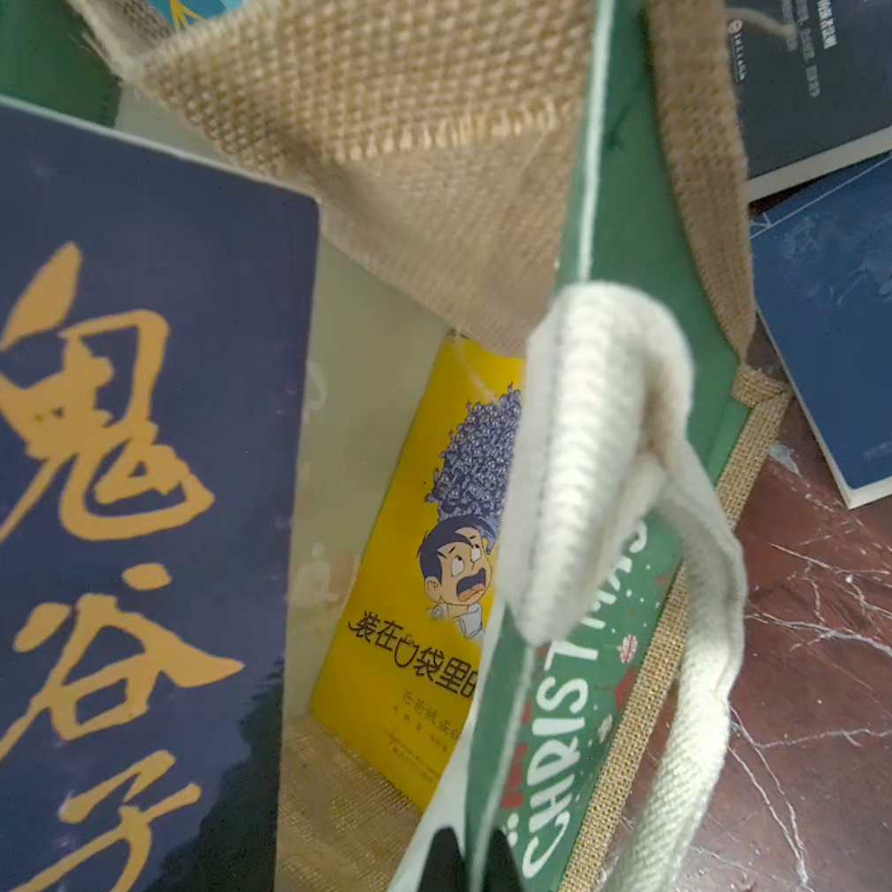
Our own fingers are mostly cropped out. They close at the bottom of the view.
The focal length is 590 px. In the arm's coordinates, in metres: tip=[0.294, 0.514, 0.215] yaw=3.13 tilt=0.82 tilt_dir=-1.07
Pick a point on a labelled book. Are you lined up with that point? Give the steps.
Labelled book: at (858, 78)
Going straight down, the gripper lands at: (677, 737)
Offset right in the picture ≈ 0.097 m
Offset up in the picture ≈ 0.252 m
Picture right, in the arm's axes = (cos(yaw), sin(yaw)) = (cos(3.13), sin(3.13)) = (-1.000, 0.012)
Picture up, in the arm's axes = (-sin(yaw), cos(yaw)) = (-0.012, -1.000)
Move = offset right * picture right + offset up * picture up = 0.097 * (-1.000, 0.012) + 0.252 * (-0.012, -1.000) = (-0.100, -0.251) m
New position = tip + move = (0.294, 0.514) + (-0.100, -0.251) = (0.194, 0.263) m
Length of the move = sqrt((-0.100)^2 + (-0.251)^2) = 0.270 m
Lined up (within 0.02 m)? 0.270 >= 0.02, so no
